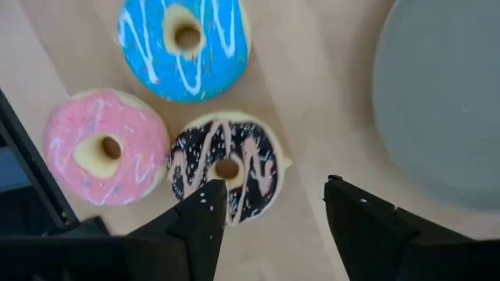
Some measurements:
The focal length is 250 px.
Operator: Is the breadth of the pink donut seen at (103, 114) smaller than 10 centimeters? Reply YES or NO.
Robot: YES
